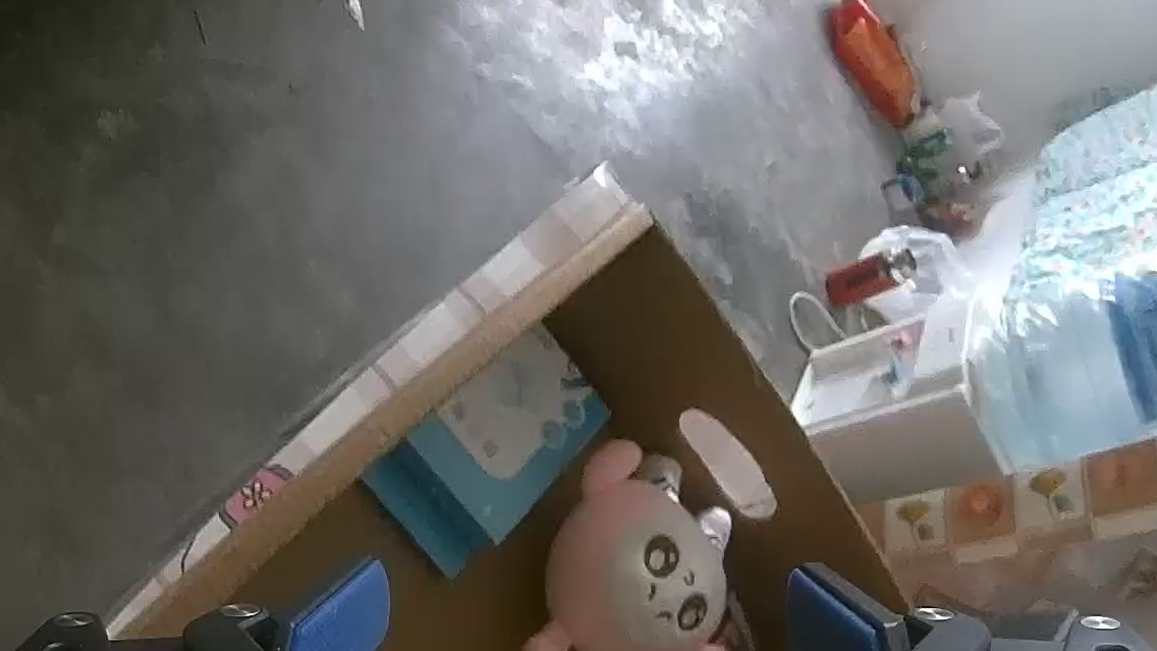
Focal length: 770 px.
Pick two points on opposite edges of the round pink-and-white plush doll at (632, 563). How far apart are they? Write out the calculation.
Real size ≈ 8.3 cm
Edges: (548, 563), (722, 564)
Apparent size = √((722 - 548)² + (564 - 563)²) = 174 px
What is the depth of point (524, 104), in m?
1.054
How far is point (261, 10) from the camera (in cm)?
79.9
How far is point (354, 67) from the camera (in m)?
0.872
